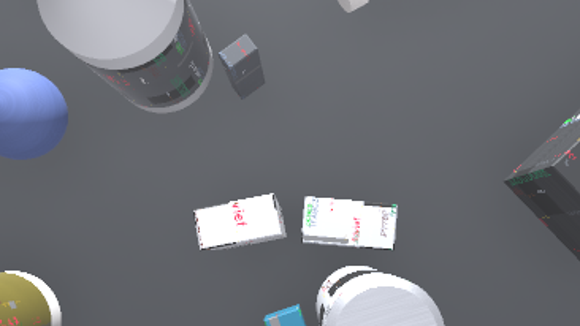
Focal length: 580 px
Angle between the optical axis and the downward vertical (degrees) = 8
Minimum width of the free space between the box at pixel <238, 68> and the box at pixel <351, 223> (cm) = 8.2
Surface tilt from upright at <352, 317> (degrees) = 90
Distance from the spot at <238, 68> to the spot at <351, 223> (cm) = 10.9
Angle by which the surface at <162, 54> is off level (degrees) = 90
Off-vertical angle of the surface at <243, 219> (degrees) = 90
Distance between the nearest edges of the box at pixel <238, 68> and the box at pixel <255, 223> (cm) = 7.6
